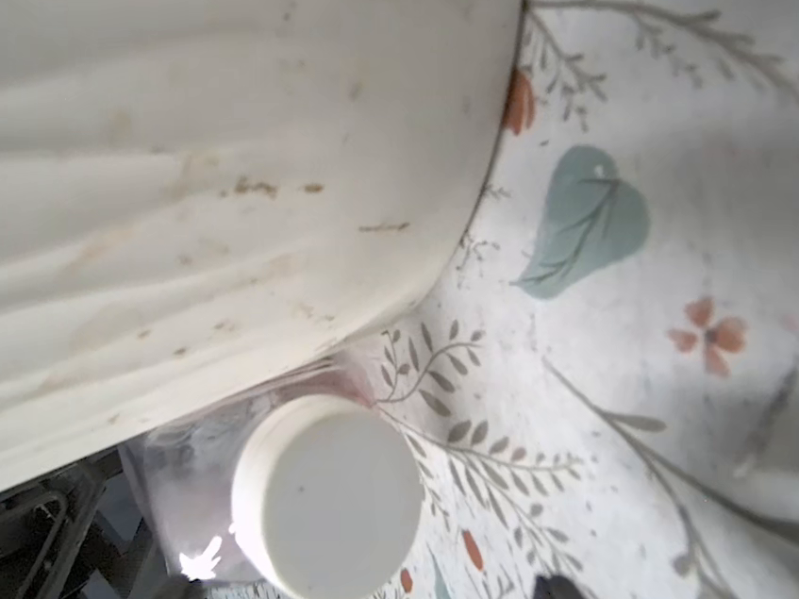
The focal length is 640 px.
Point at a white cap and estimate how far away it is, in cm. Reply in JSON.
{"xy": [327, 494], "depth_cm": 13.2}
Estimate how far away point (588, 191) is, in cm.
10.5
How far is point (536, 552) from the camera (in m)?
0.136
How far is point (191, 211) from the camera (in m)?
0.088
